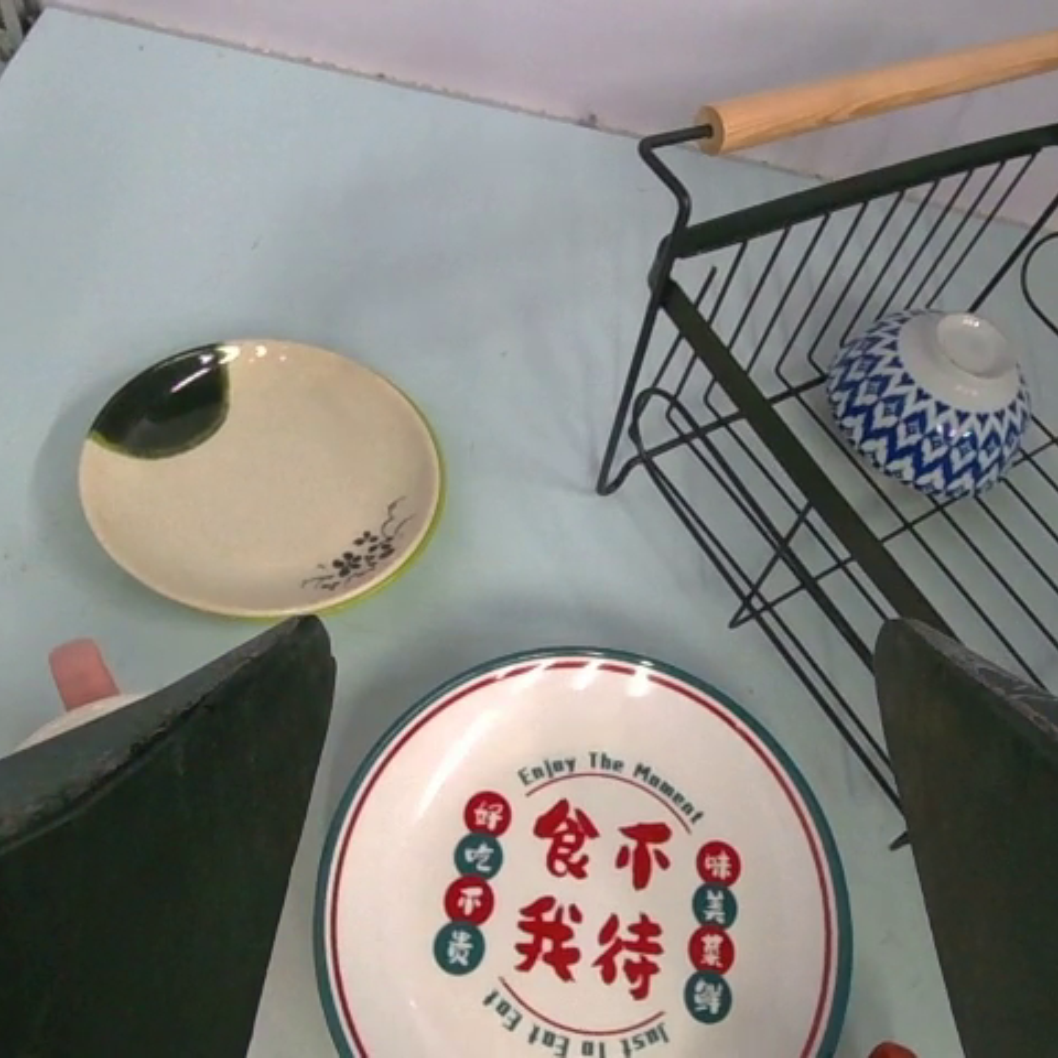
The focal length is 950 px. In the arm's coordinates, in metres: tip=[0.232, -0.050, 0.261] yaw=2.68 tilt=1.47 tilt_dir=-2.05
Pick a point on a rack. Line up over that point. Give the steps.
Rack: pixel (898, 87)
Going straight down, the gripper lands at: (456, 935)
Offset right in the picture ~ 0.138 m
Offset up in the picture ~ 0.299 m
Picture right, in the arm's axes = (cos(yaw), sin(yaw)) = (cos(2.68), sin(2.68)) = (-0.895, 0.445)
Picture up, in the arm's axes = (-sin(yaw), cos(yaw)) = (-0.445, -0.895)
Move = offset right * picture right + offset up * picture up = 0.138 * (-0.895, 0.445) + 0.299 * (-0.445, -0.895) = (-0.257, -0.206) m
Goal = tip + move = (0.232, -0.050) + (-0.257, -0.206) = (-0.025, -0.256) m
Length of the move = sqrt((-0.257)**2 + (-0.206)**2) = 0.329 m
Lined up already (within 0.02 m)? 0.329 >= 0.02, so no
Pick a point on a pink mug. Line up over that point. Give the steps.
Pink mug: pixel (82, 682)
Going straight down, the gripper lands at: (456, 935)
Offset right in the picture ~ -0.126 m
Offset up in the picture ~ 0.054 m
Picture right, in the arm's axes = (cos(yaw), sin(yaw)) = (cos(2.68), sin(2.68)) = (-0.895, 0.445)
Picture up, in the arm's axes = (-sin(yaw), cos(yaw)) = (-0.445, -0.895)
Move = offset right * picture right + offset up * picture up = -0.126 * (-0.895, 0.445) + 0.054 * (-0.445, -0.895) = (0.089, -0.104) m
Goal = tip + move = (0.232, -0.050) + (0.089, -0.104) = (0.321, -0.154) m
Length of the move = sqrt(0.089**2 + (-0.104)**2) = 0.137 m
Lined up already (within 0.02 m)? 0.137 >= 0.02, so no
